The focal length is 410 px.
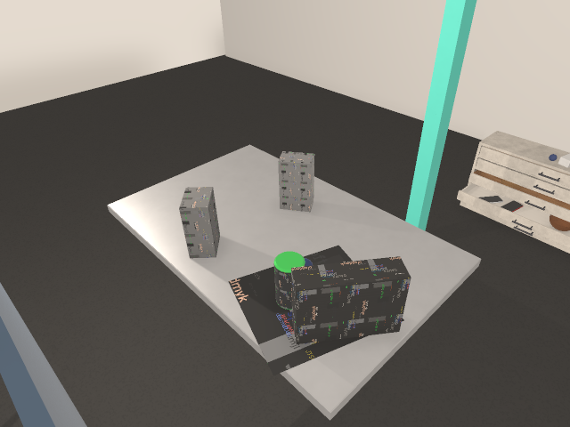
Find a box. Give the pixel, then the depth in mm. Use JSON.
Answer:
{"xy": [296, 181], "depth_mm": 1173}

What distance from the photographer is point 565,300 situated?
2.07m

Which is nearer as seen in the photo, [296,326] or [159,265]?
[296,326]

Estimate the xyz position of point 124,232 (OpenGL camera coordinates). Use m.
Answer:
(-1.008, -0.120, -2.601)

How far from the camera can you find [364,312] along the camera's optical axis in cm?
81.9

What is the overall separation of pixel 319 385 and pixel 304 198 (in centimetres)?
56.1

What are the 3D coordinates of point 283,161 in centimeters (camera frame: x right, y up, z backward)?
(-0.4, 14.4, -114.4)

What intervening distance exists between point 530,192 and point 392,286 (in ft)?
7.18

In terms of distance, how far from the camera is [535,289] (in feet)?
7.00

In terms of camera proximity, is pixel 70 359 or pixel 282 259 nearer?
pixel 282 259

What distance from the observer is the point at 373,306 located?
81.2 cm

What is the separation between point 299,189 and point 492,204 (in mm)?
1756

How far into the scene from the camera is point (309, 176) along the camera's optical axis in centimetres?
115.5

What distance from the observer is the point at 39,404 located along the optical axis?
375 mm

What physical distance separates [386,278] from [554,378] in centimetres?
145.6

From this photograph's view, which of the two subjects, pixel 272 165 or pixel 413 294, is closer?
pixel 413 294

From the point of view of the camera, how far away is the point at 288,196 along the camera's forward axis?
3.967 ft

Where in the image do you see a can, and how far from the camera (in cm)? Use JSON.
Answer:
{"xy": [284, 277], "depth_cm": 86.4}

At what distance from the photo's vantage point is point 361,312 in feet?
2.68
